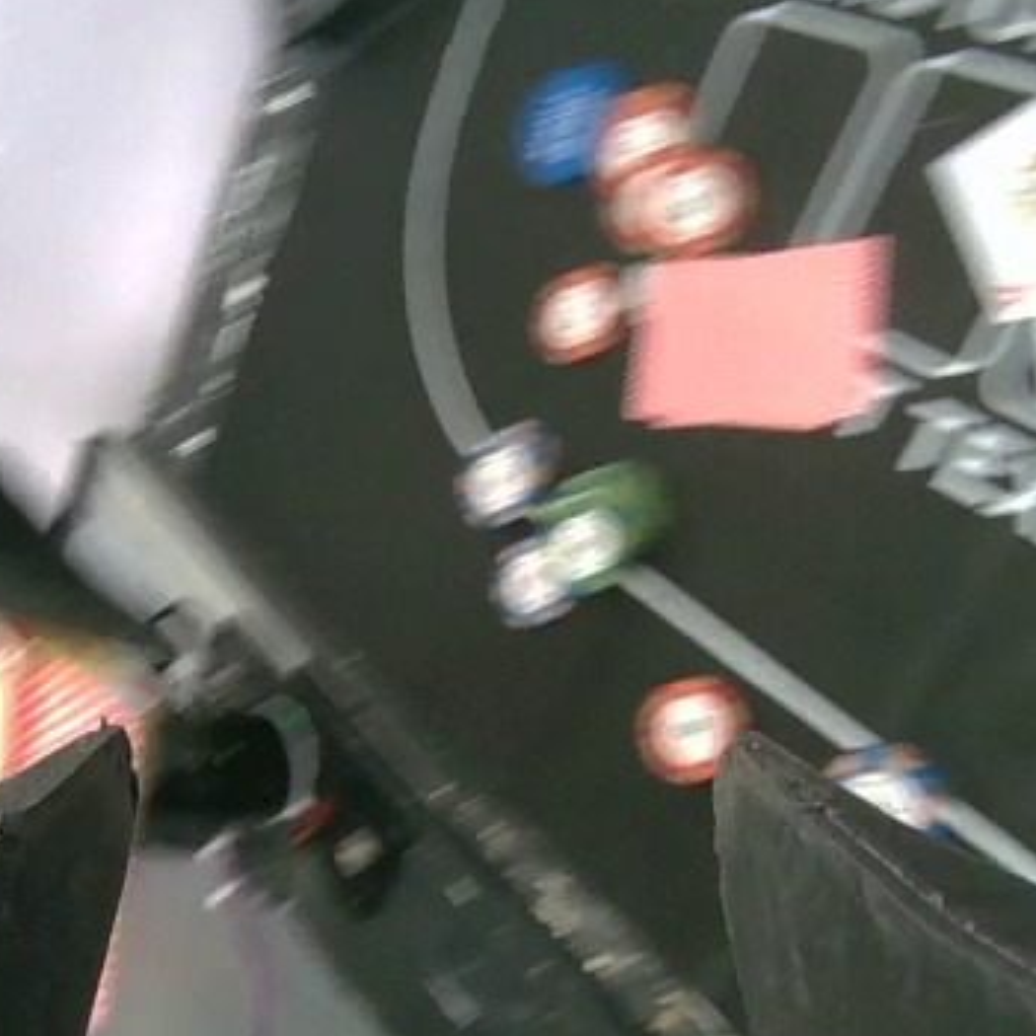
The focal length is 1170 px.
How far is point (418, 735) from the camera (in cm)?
58.2
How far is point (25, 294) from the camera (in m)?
0.741
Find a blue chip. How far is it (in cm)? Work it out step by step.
Location: (557, 128)
Edge pixels: (533, 183), (593, 64)
Size in the image = √((593 − 533)² + (183 − 64)²) = 133 px
Actual size ≈ 5.5 cm
Depth = focal length × actual size ÷ size in the image = 1170 × 5.5 ÷ 133 = 48.4 cm
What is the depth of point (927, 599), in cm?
39.6
